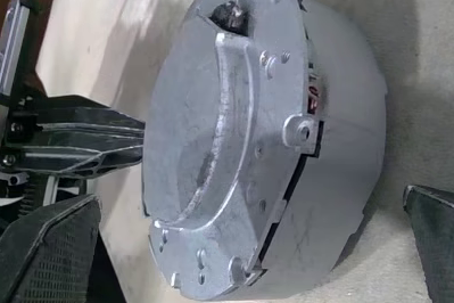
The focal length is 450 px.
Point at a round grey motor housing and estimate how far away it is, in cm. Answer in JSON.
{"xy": [264, 134], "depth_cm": 9.7}
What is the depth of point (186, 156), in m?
0.12
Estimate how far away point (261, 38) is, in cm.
10.5
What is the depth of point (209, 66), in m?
0.11
